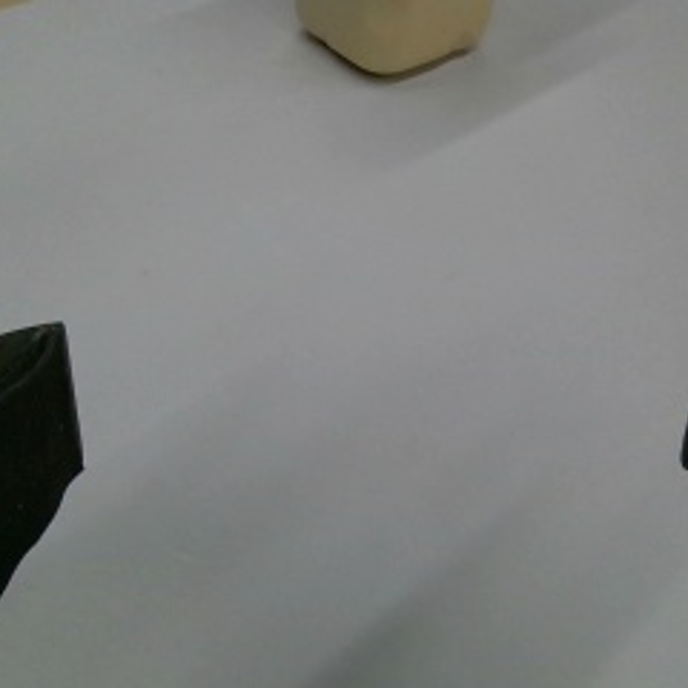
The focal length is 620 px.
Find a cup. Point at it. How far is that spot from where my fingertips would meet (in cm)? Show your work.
Where the fingertips would meet: at (394, 379), depth: about 11.2 cm
Cup: at (391, 32), depth: about 27.8 cm
Forward = object depth - fingertip depth = 27.8 - 11.2 = 16.6 cm
Right of the fingertips: about 1.5 cm
Down from the fingertips: about -14.6 cm
Distance = sqrt(forward^2 + right^2 + down^2) = sqrt(16.6^2 + 1.5^2 + (-14.6)^2) = 22.2 cm
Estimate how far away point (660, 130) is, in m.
0.285
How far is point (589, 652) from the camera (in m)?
0.148
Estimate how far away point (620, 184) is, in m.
0.259
